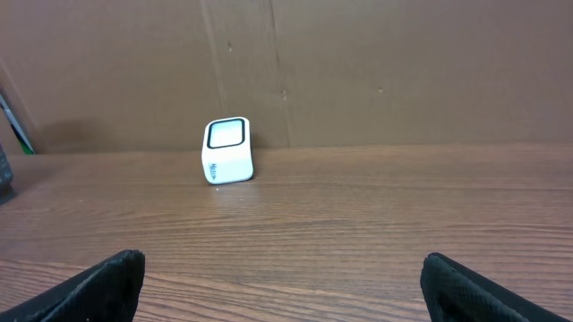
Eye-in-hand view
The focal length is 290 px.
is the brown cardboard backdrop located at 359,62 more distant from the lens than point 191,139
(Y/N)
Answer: N
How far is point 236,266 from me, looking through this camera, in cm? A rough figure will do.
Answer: roughly 35 centimeters
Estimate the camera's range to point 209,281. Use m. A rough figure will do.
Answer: roughly 0.33 meters
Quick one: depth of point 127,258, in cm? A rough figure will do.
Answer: roughly 9 centimeters
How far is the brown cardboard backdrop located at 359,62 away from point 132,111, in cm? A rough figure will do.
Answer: roughly 56 centimeters
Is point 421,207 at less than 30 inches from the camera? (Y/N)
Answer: Y
